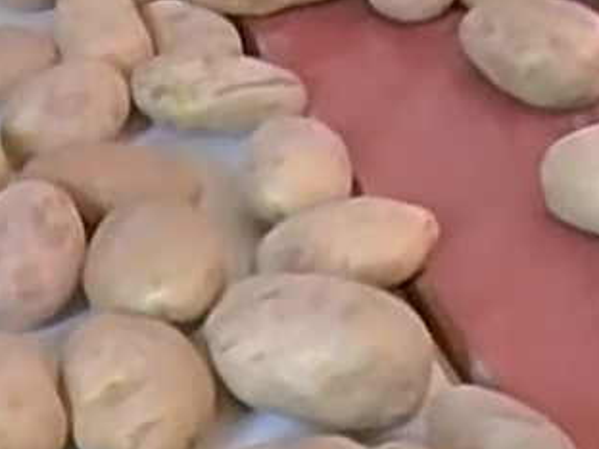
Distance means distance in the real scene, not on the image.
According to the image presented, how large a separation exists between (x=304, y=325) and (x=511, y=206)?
168 millimetres

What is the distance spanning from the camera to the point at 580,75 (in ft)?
2.484

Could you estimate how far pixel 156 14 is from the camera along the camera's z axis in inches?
31.08

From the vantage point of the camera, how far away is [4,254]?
0.609 metres

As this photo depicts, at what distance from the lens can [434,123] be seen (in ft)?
2.475

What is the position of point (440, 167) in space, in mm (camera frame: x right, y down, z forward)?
(67, -27, 721)

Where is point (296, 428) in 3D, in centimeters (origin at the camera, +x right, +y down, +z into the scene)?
(-0.1, 8.1, 58.6)

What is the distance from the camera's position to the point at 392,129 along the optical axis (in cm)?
74.9

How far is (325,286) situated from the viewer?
0.577 m

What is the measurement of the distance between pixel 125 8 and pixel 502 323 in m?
0.265

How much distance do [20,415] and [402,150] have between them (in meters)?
0.270

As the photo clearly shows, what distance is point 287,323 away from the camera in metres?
0.573

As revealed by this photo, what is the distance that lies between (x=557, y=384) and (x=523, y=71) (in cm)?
20.2

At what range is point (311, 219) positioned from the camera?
656mm

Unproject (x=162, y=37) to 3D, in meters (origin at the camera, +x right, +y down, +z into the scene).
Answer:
(-0.073, -0.099, 0.783)

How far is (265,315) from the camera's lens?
575mm
